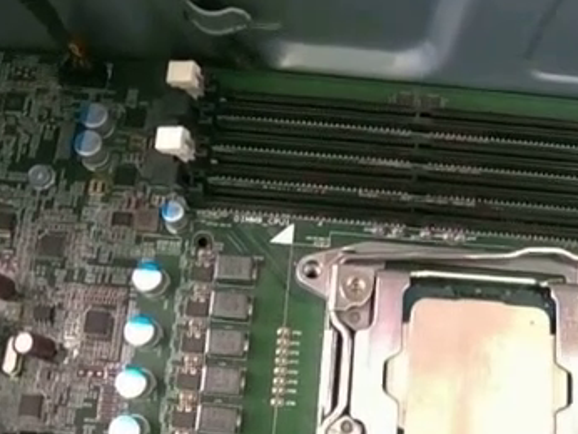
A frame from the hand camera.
Input: Can you tell if the cpu located at [480, 378] is more than 0.068 meters away from the camera? Write 1 for yes and 0 for no.
Output: 1
Input: Depth reading at the surface at [346, 57], in m? Number only.
Output: 0.207
Input: Measure the motherboard located at [81, 311] to the cpu located at [480, 378], straight line. Measure in m. Number only.
Output: 0.111
